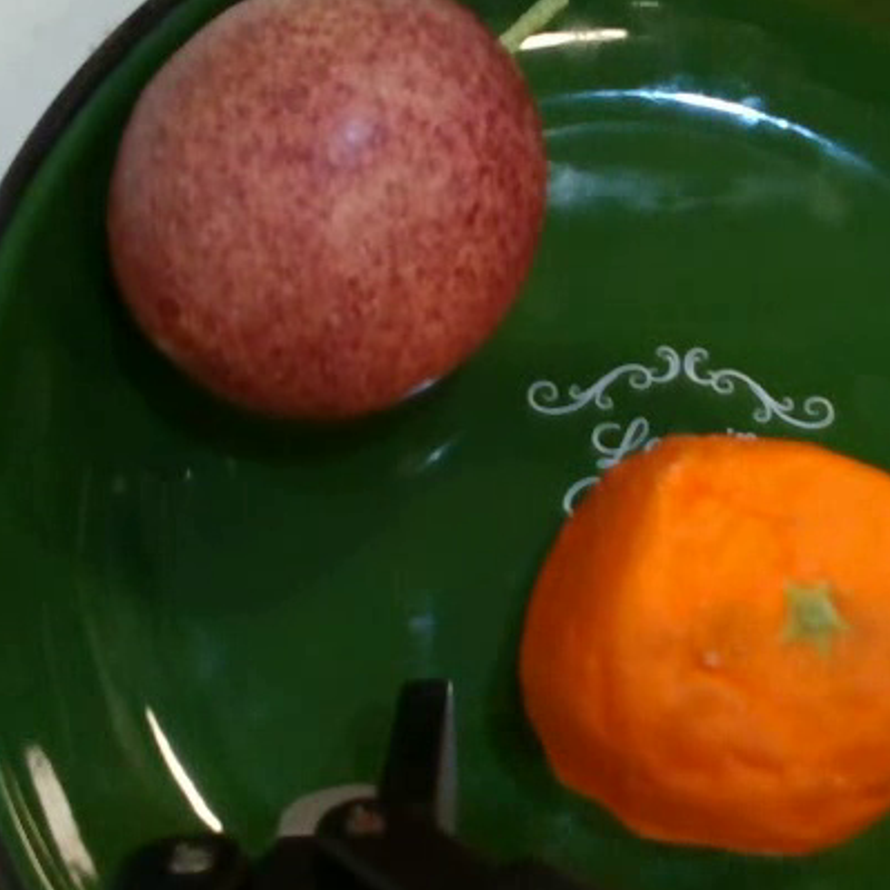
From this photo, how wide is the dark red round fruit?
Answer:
0.066 meters.
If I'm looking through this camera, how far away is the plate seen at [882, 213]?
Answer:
0.248 meters.
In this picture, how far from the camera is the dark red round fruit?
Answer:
0.181 meters.
